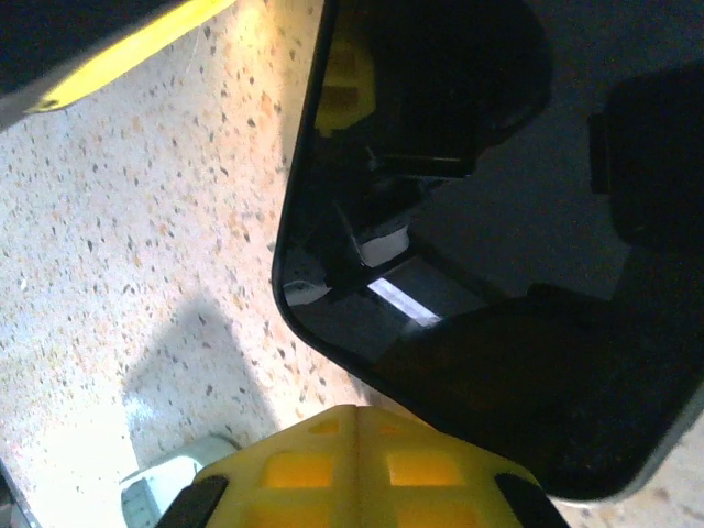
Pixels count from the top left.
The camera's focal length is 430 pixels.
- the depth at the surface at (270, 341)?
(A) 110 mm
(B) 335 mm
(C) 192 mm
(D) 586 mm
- (A) 110 mm
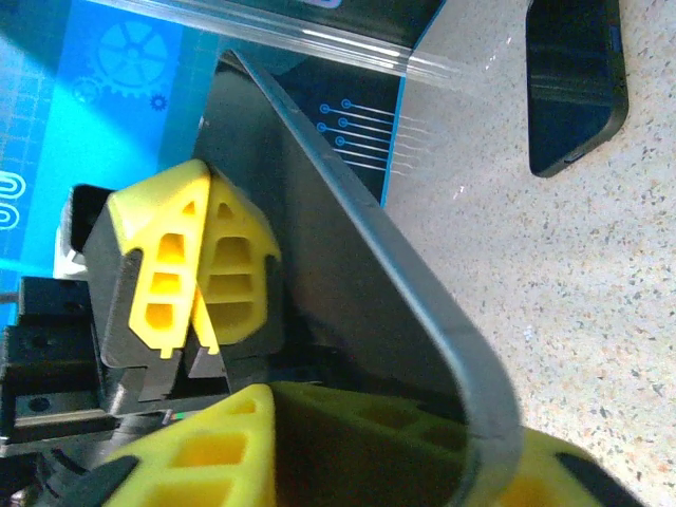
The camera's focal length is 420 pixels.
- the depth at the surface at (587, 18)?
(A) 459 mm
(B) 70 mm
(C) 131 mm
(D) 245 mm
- (D) 245 mm
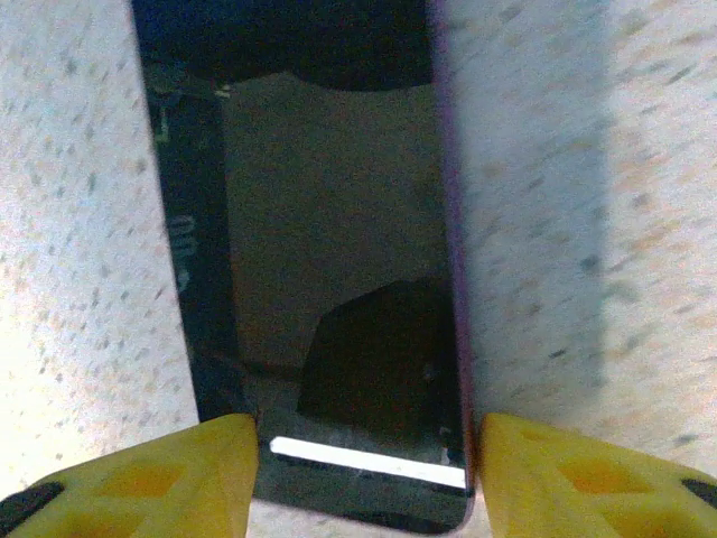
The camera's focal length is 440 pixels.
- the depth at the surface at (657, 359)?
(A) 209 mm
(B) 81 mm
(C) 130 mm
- (B) 81 mm
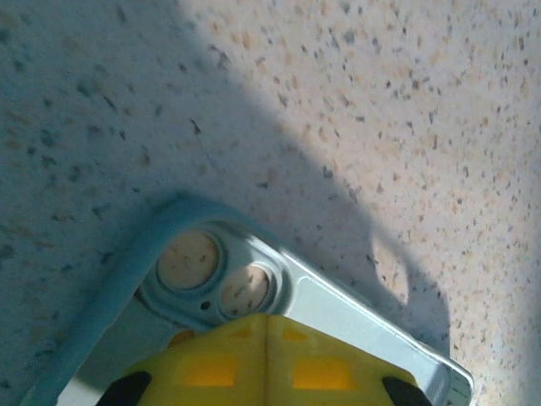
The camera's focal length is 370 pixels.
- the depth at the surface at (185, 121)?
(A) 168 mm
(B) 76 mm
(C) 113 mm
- (B) 76 mm
